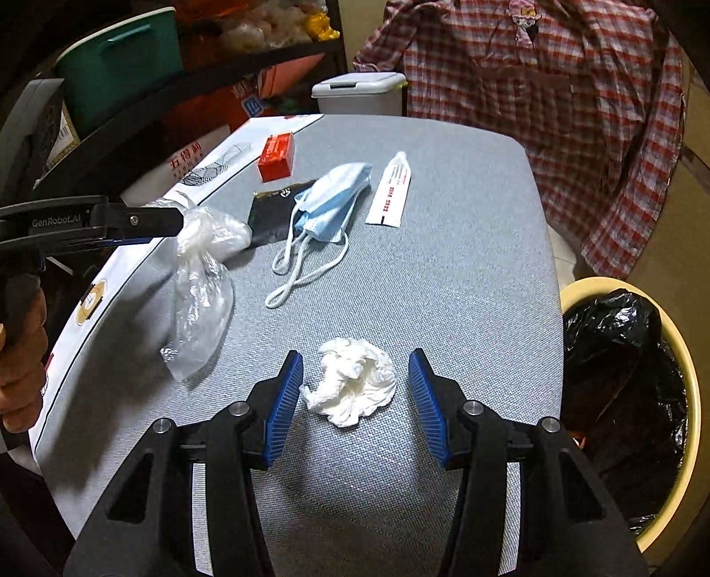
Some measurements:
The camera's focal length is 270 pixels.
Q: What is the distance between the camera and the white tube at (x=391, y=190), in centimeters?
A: 23.8 centimeters
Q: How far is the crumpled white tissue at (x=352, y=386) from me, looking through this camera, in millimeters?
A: 128 millimeters
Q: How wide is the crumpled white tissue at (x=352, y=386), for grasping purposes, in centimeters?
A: 3.8 centimeters
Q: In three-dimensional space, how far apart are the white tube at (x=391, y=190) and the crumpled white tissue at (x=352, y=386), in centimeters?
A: 18.1 centimeters
